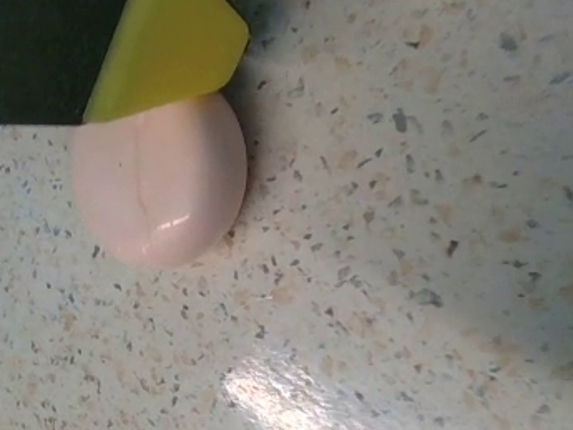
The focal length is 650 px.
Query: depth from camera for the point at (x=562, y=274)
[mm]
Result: 124 millimeters.
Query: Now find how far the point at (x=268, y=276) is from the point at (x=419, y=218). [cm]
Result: 4.1 centimeters.
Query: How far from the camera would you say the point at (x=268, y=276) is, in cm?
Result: 15.9 centimeters.
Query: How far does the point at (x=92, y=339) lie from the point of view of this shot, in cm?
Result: 19.0 centimeters.
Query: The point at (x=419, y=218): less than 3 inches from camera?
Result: No.
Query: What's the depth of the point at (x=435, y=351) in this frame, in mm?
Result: 137 millimeters.
